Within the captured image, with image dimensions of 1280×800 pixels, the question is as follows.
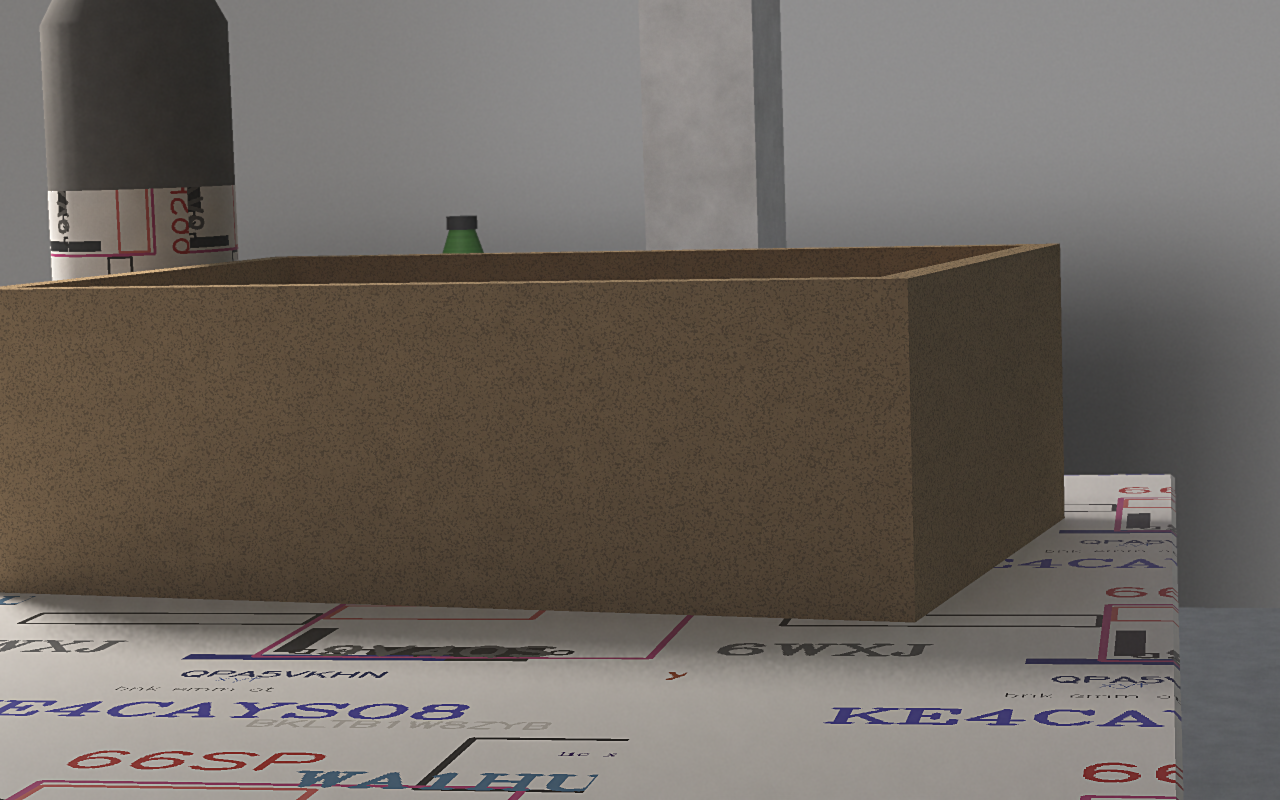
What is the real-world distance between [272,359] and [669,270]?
0.258m

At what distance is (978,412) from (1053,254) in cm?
15.4

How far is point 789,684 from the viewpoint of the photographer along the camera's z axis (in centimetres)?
85.1

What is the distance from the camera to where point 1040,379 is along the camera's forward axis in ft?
3.757

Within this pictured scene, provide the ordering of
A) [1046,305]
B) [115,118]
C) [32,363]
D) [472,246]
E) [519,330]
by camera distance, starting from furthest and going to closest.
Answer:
[472,246], [115,118], [1046,305], [32,363], [519,330]

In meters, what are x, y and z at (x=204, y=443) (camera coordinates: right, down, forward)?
(-0.166, 0.017, 1.042)

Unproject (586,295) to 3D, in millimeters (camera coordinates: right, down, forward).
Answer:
(-19, -38, 982)

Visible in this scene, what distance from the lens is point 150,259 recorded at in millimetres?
1262

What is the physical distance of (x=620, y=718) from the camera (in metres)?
0.809

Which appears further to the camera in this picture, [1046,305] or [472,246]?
[472,246]

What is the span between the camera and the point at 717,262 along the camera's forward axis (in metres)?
1.224

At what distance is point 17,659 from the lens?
93.5cm

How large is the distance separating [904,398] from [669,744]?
215mm

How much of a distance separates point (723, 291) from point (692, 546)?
92 mm

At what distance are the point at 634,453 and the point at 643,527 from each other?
27 millimetres

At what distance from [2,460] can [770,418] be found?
318mm

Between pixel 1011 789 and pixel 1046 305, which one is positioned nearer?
pixel 1011 789

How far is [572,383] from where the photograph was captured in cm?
98.7

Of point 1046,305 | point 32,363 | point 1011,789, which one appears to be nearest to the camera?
point 1011,789

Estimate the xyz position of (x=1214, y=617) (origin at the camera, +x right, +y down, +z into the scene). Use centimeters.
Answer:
(116.5, 44.1, 553.2)

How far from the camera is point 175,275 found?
119.8 centimetres

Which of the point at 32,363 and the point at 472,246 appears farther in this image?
the point at 472,246

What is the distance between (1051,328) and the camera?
1.166m
